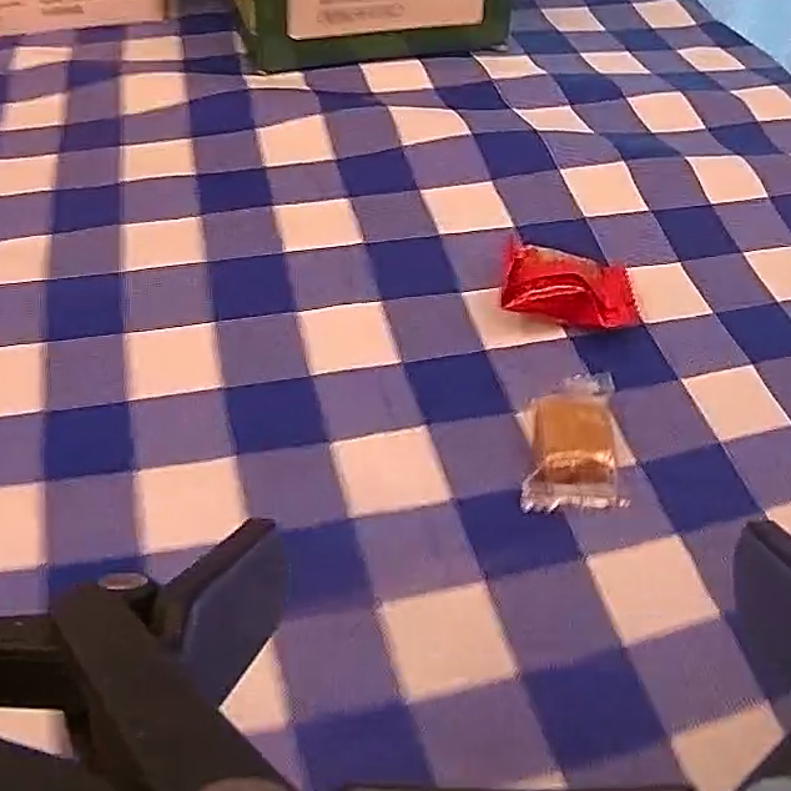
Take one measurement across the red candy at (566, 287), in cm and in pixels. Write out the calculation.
Real size ~ 4.6 cm
Edges: (503, 272), (635, 305)
Size in the image = sqrt((635 - 503)**2 + (305 - 272)**2) = 136 px
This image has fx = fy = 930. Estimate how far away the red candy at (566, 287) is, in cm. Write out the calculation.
Depth = focal length * real size / size in the image = 930 * 4.6 / 136 = 31.5 cm
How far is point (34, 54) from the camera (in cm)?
39.7
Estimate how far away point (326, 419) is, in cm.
26.2
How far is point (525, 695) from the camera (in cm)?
20.6
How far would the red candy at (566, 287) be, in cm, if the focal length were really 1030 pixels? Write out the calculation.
Depth = focal length * real size / size in the image = 1030 * 4.6 / 136 = 34.8 cm
